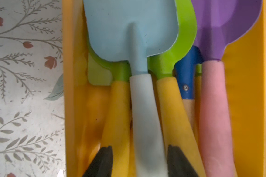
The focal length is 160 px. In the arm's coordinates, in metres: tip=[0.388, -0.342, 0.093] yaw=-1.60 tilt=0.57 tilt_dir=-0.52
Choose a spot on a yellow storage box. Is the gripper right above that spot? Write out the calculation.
Yellow storage box: pixel (253, 96)
Where the gripper would land: (129, 140)
Gap right in the image ≈ 0.115 m
Gap up in the image ≈ 0.025 m
Image right, in the arm's axes = (cos(yaw), sin(yaw)) = (cos(-1.60), sin(-1.60)) = (-0.029, -1.000)
Image up, in the arm's axes = (-sin(yaw), cos(yaw)) = (1.000, -0.029)
Move = gap right × image right + gap up × image up = 0.115 × (-0.029, -1.000) + 0.025 × (1.000, -0.029) = (0.022, -0.116) m
Target = tip + move = (0.388, -0.342) + (0.022, -0.116) = (0.410, -0.458) m
Distance to move = √(0.022² + (-0.116)²) = 0.118 m
Lined up (within 0.02 m)? 0.118 ≥ 0.02, so no
